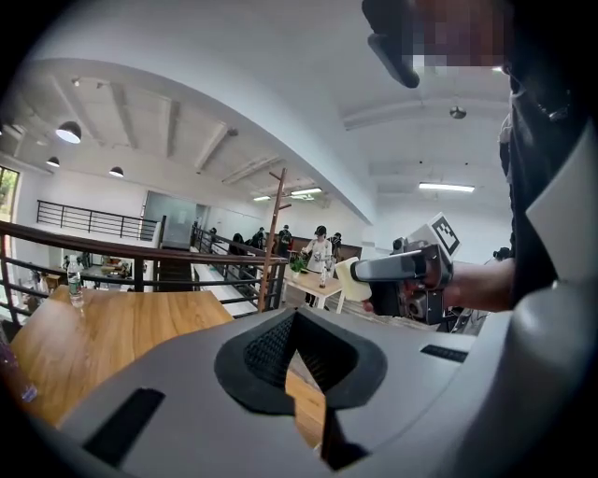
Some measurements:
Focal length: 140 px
the surface at <412, 194> depth (from camera) - 3.20 m
the surface at <248, 119> depth (from camera) - 0.88 m
the surface at <369, 154> depth (from camera) - 2.54 m
the surface at <291, 112> depth (from camera) - 1.18 m
